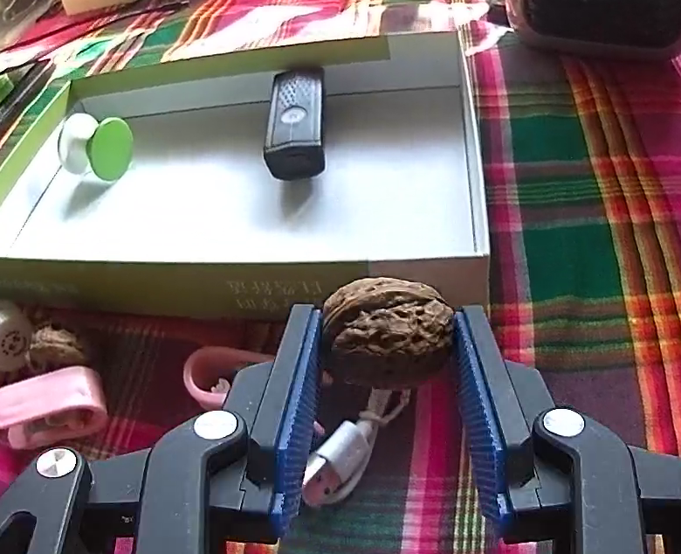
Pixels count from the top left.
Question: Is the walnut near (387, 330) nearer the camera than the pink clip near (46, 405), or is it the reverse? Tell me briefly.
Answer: The walnut is closest.

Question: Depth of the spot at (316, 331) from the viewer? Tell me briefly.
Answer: Roughly 4 inches from the viewpoint.

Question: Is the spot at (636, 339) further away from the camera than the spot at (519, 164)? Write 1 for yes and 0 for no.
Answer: 0

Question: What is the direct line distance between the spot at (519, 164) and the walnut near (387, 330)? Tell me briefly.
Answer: The distance is about 6 inches.

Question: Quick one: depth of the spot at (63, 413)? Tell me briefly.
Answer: It's about 7 inches away.

